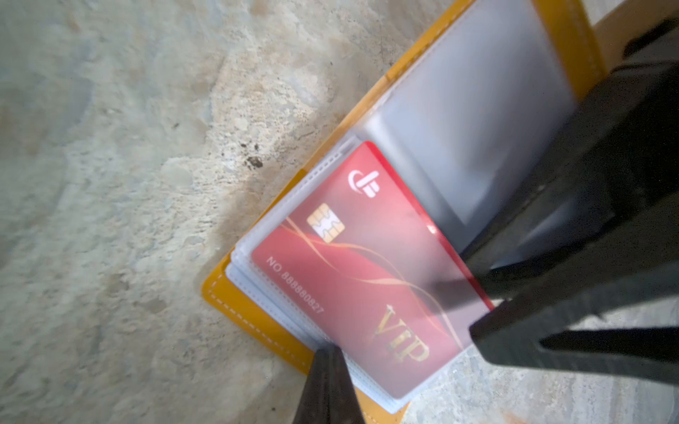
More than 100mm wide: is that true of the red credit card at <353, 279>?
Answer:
Nope
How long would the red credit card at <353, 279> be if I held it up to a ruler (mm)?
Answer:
85
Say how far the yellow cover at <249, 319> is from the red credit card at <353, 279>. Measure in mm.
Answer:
40
